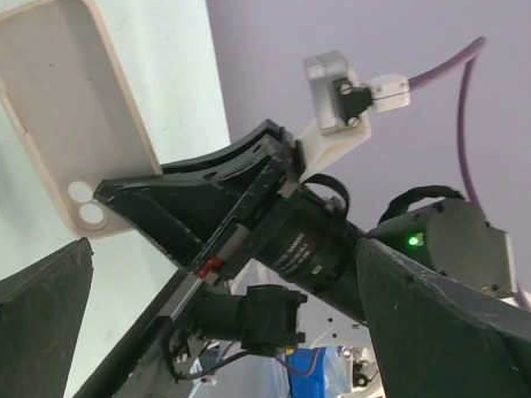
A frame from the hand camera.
> my fingertips and the case at pixel (58, 100): how far apart? In centimeters, please.
18 centimetres.
